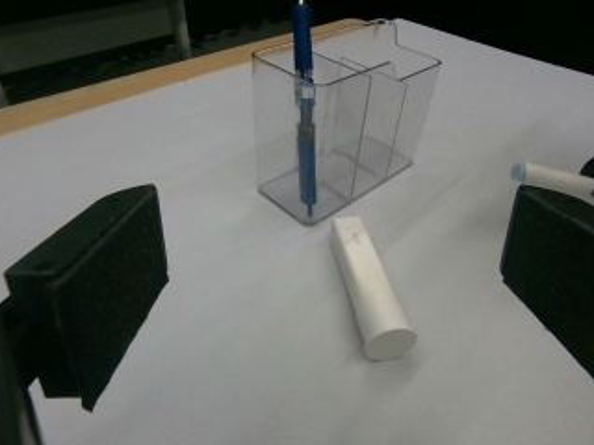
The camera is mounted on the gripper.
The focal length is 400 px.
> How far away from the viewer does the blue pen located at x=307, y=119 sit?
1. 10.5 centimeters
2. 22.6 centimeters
2. 22.6 centimeters
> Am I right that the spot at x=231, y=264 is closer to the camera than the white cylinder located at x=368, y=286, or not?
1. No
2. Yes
1. No
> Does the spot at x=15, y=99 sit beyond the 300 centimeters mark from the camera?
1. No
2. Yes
1. No
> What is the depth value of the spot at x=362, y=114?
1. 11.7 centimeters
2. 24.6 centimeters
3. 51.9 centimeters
2. 24.6 centimeters
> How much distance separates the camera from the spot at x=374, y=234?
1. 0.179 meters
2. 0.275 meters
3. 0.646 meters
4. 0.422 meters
2. 0.275 meters
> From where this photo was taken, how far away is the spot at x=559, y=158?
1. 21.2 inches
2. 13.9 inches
2. 13.9 inches
